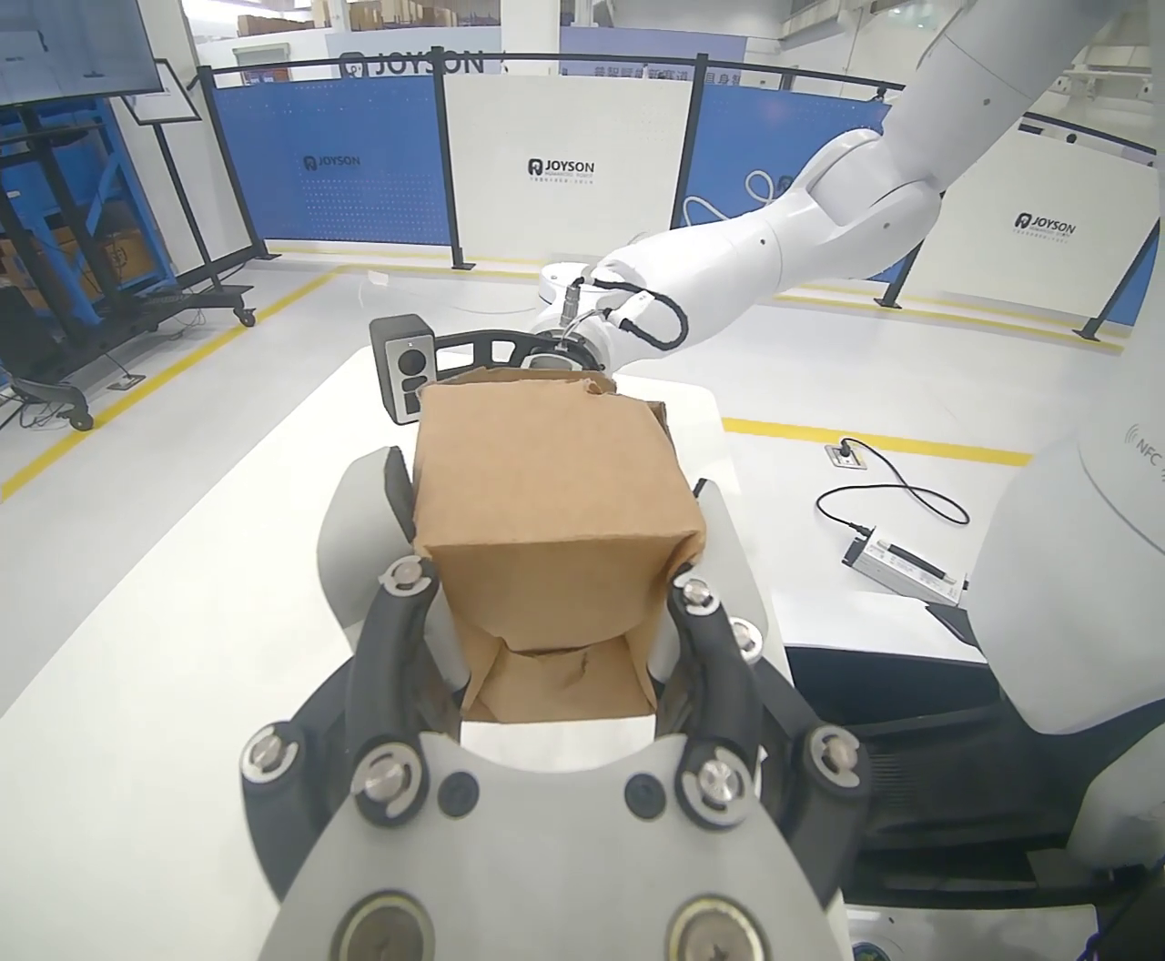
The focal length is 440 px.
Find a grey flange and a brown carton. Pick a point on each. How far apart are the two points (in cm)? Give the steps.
Grey flange: at (552, 869), depth ≈ 5.2 cm
Brown carton: at (560, 511), depth ≈ 10.7 cm
Gap in the image plane ≈ 4.1 cm
Depth gap = 10.7 − 5.2 = 5.5 cm
Straight-line distance = √(gap in the image plane² + depth gap²) = √(4.1² + 5.5²) = 6.9 cm
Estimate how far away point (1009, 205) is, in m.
2.30
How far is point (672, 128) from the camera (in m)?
2.33
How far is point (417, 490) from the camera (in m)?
0.11
